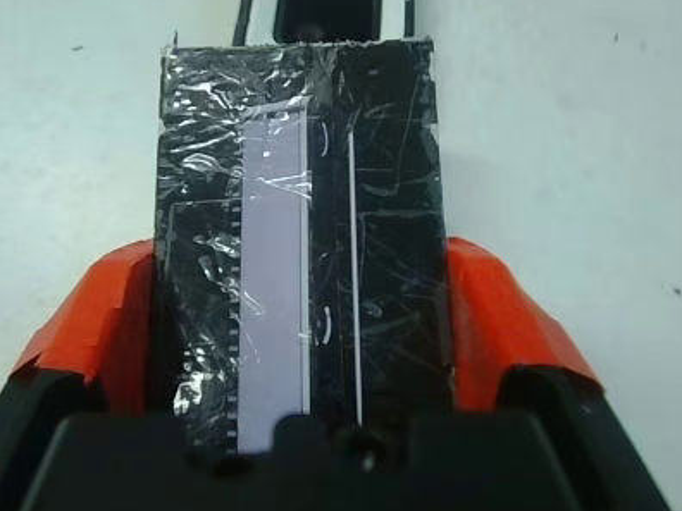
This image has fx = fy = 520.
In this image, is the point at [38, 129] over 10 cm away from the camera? Yes
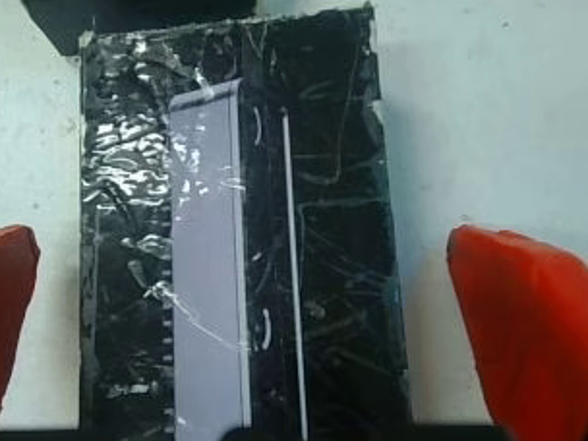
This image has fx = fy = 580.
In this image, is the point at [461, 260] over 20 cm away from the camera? No
